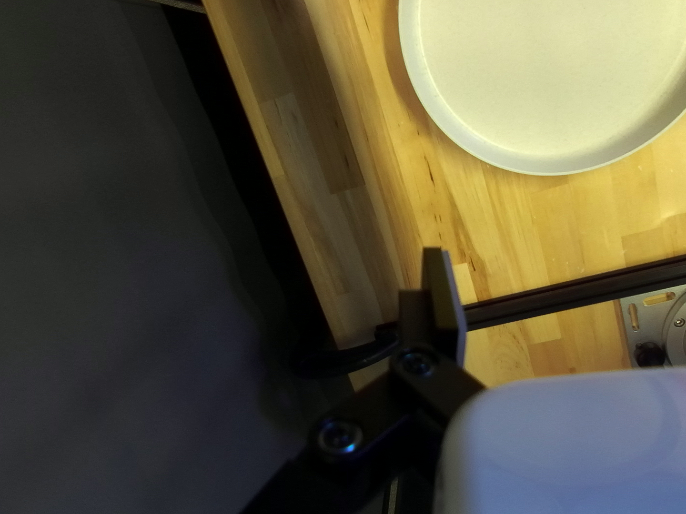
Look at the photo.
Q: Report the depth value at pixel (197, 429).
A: 46.2cm from the camera.
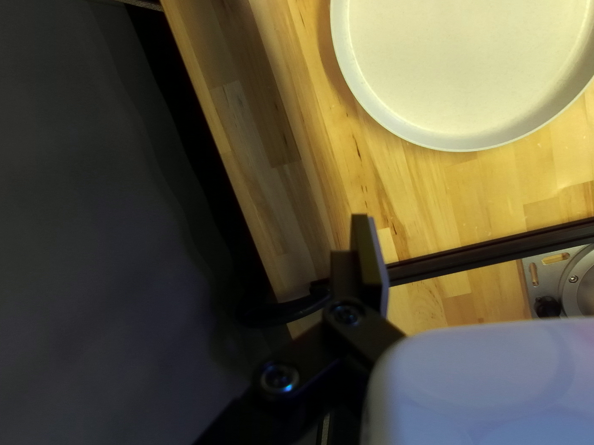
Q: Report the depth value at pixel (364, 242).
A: 12.3cm from the camera.
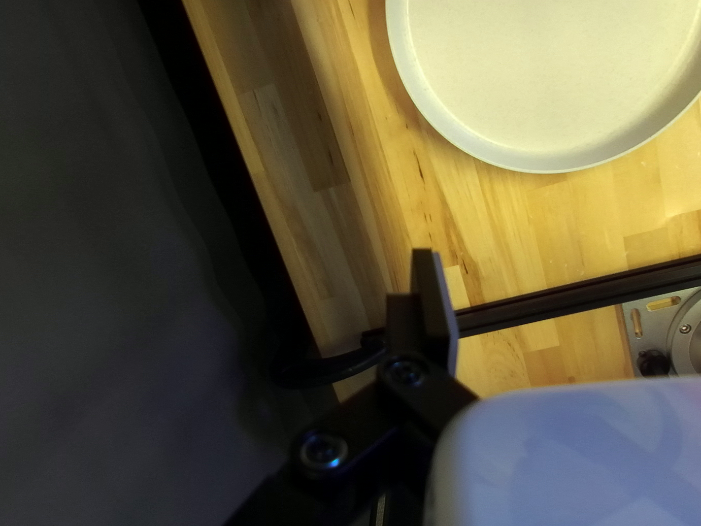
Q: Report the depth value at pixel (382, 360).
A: 10.7cm from the camera.
